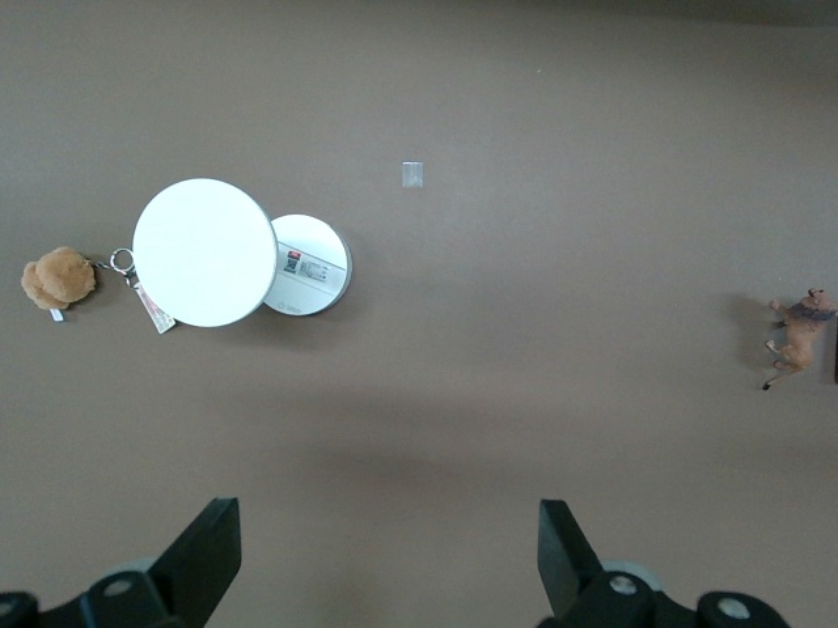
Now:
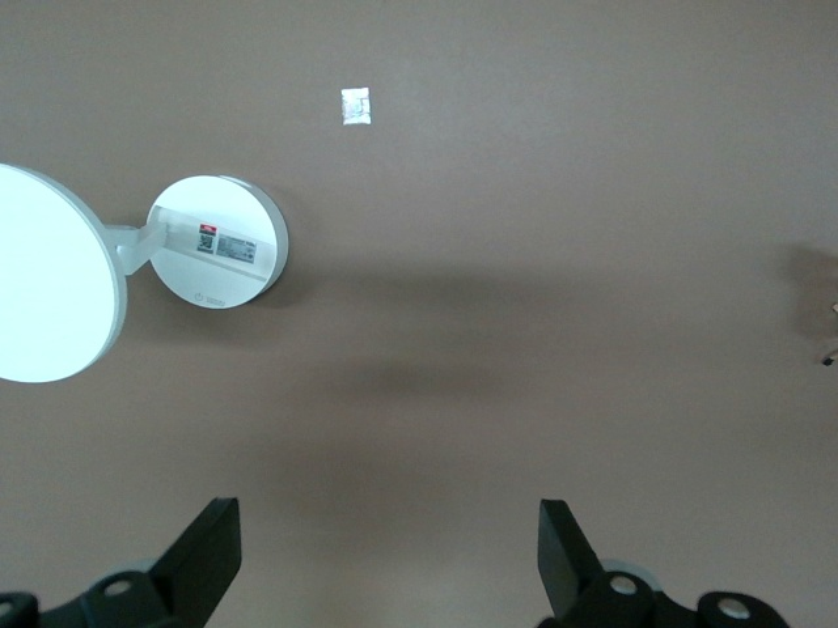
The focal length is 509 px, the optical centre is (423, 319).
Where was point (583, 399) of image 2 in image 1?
[575, 410]
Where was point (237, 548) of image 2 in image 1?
on the gripper
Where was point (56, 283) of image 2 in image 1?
[235, 257]
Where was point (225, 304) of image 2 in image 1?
[301, 311]
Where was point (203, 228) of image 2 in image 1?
[290, 253]
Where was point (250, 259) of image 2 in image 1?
[323, 279]
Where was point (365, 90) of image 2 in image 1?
[420, 164]
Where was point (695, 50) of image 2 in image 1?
[655, 152]
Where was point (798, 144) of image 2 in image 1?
[731, 221]
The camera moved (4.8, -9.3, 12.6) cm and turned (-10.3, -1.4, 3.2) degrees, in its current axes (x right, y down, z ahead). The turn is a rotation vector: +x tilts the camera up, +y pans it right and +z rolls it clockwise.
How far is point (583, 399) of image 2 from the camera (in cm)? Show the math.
Same point in image 1: (575, 410)
Lens distortion: small
With the camera's turn undone = (575, 410) rotated by (10.3, 1.4, -3.2) degrees = (589, 309)
Parallax in y = 309 − 399 = -90 px
Pixels from centre = 309 − 319 = -10 px
Depth = (focal length × move down − pixels from centre × move ahead) ÷ parallax = (509 × (-9.3) − (-10) × 12.6) ÷ (-90) = (-4733.7 − (-126)) ÷ (-90) = -4607.7 ÷ (-90) = 51.2 cm
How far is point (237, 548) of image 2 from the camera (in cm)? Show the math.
Same point in image 1: it moves with the camera, so can't triangulate
Depth by eye ≈ 14.8 cm
